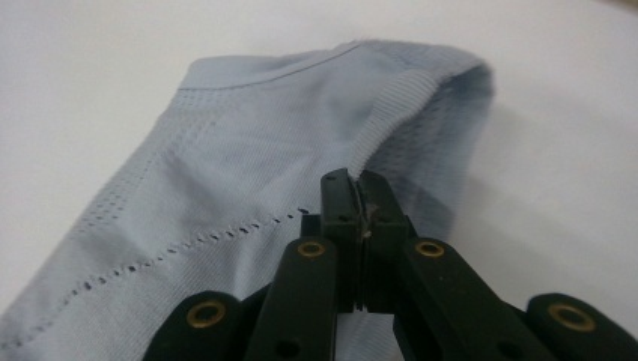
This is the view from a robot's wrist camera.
### Please compare the spot at x=452, y=50 and the spot at x=300, y=23 and say which is nearer to the camera.
spot at x=452, y=50

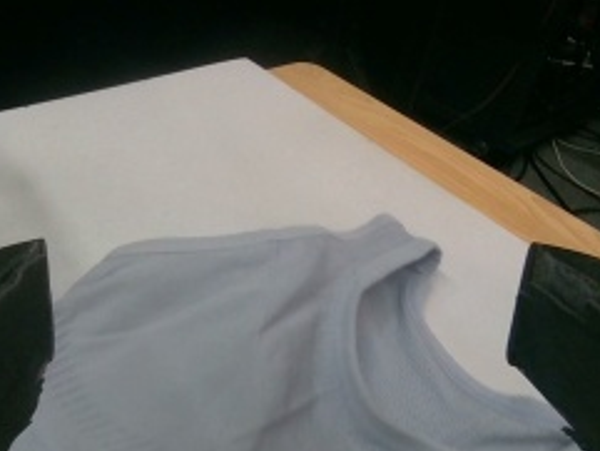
### Please compare the spot at x=379, y=270 and the spot at x=372, y=205 and say which is nearer to the camera.
spot at x=379, y=270

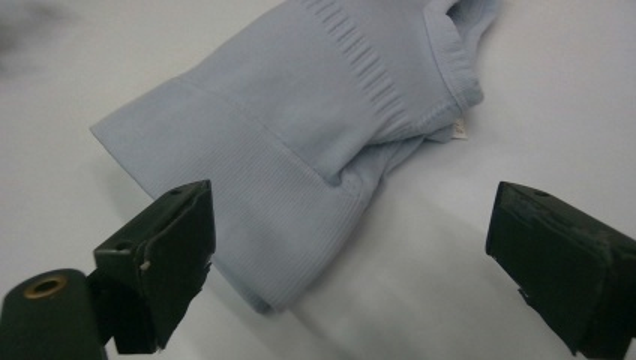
### Please compare the spot at x=348, y=33 and the spot at x=566, y=330 and say which is nearer to the camera.
spot at x=566, y=330

